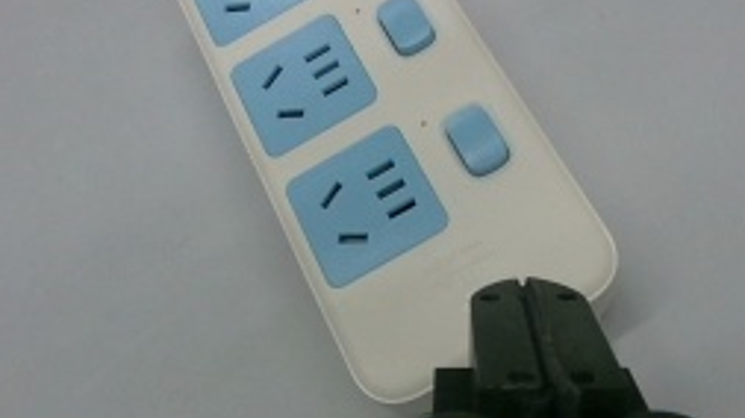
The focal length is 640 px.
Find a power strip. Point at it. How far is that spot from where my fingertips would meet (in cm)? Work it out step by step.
Where the fingertips would meet: at (525, 331), depth ≈ 11.4 cm
Power strip: at (431, 201), depth ≈ 16.0 cm
Ahead = object depth − fingertip depth = 16.0 − 11.4 = 4.6 cm
Right of the fingertips ≈ -2.0 cm
Down from the fingertips ≈ -2.9 cm
Distance = √(ahead² + right² + down²) = √(4.6² + (-2.0)² + (-2.9)²) = 5.8 cm
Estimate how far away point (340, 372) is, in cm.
18.4
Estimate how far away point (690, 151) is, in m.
0.184
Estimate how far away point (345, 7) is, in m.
0.181
